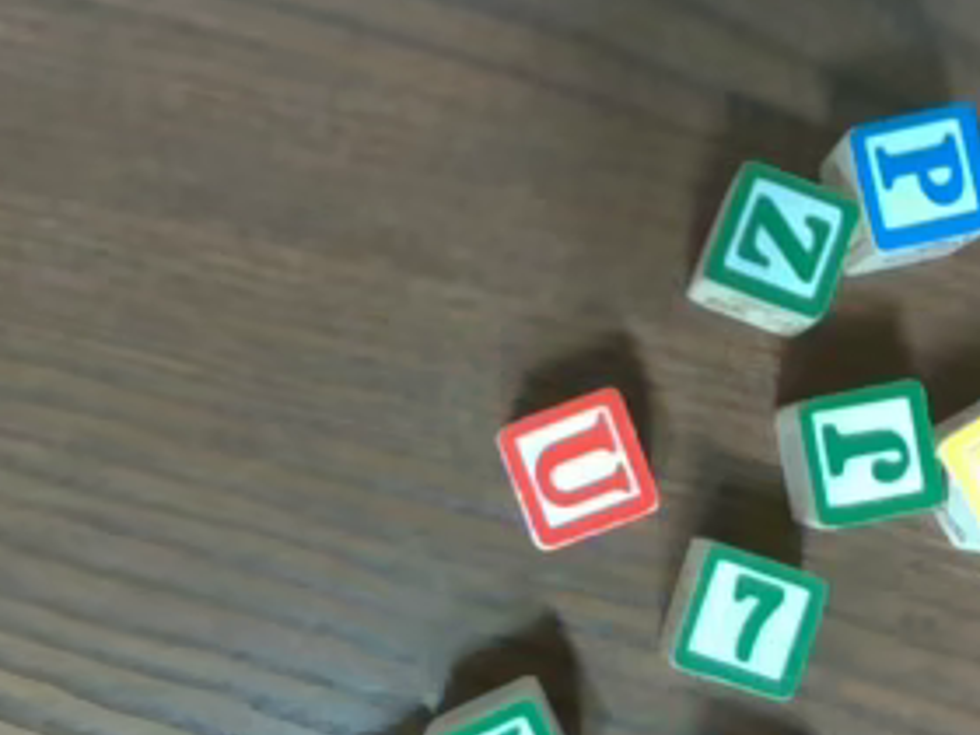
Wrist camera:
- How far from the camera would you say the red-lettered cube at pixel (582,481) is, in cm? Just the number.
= 26.2
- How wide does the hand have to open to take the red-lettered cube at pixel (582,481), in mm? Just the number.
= 31
